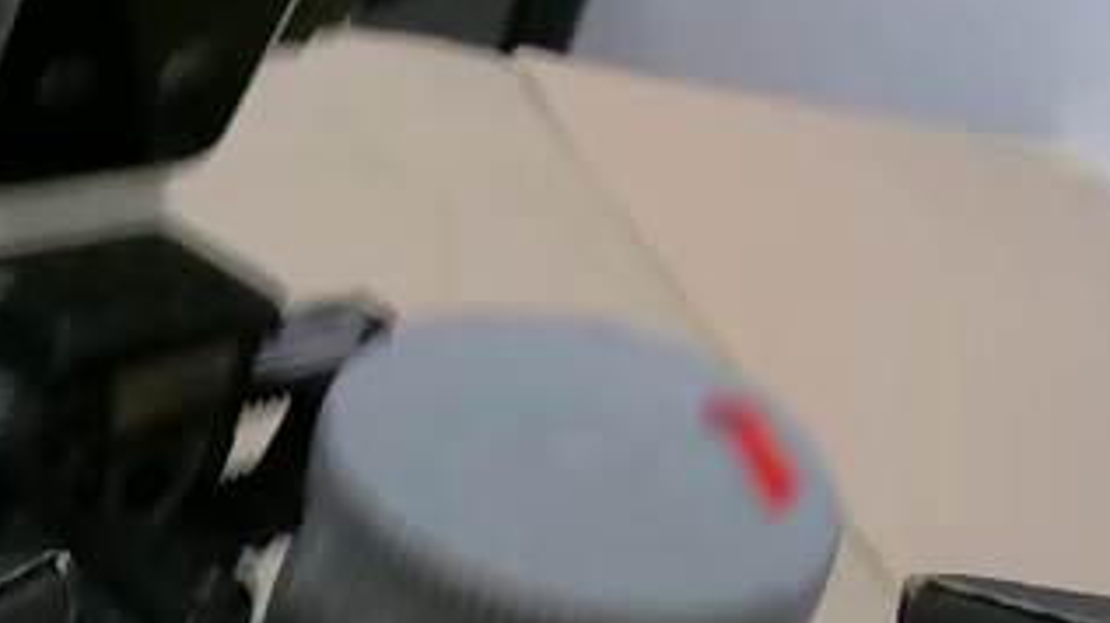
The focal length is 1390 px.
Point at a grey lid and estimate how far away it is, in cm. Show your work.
Position in the image: (565, 484)
Opposite edges: (319, 425), (833, 548)
Size in pixels = √((833 − 319)² + (548 − 425)²) = 529 px
Actual size ≈ 5.1 cm
Depth = focal length × actual size ÷ size in pixels = 1390 × 5.1 ÷ 529 = 13.4 cm
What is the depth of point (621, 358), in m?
0.152
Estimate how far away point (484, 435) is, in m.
0.137
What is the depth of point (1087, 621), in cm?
8.1
